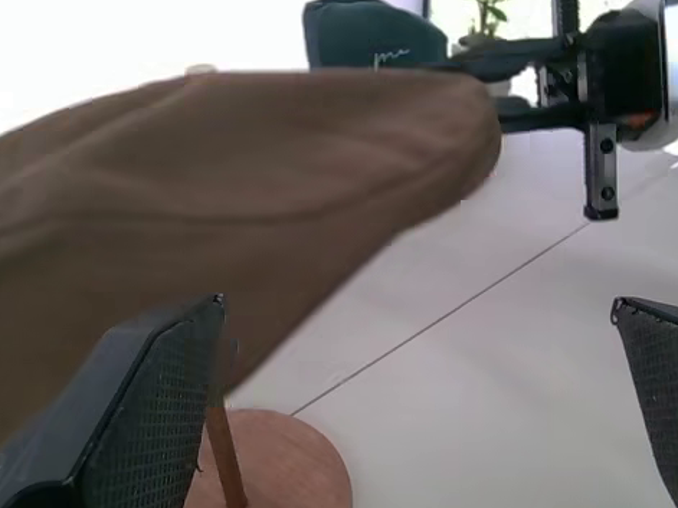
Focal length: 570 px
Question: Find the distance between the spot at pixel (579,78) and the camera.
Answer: I'd say 24.5 centimeters.

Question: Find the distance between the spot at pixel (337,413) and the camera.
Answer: I'd say 40.6 centimeters.

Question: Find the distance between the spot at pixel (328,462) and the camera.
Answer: I'd say 36.5 centimeters.

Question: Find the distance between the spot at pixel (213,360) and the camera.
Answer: I'd say 9.8 centimeters.

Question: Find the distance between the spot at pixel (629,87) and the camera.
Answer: I'd say 23.5 centimeters.

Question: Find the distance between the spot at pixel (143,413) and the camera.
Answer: I'd say 7.1 centimeters.

